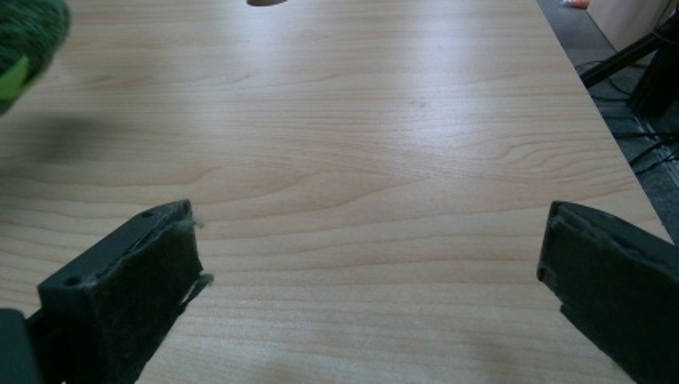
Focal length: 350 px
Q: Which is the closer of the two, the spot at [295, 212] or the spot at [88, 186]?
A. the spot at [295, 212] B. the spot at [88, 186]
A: A
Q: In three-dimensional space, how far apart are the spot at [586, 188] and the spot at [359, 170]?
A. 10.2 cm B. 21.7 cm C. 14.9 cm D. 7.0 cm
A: A
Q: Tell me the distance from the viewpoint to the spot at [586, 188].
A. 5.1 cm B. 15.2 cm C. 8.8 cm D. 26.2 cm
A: B
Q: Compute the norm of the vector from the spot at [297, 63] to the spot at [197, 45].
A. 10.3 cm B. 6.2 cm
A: A
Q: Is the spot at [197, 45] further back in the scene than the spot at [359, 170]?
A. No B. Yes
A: B
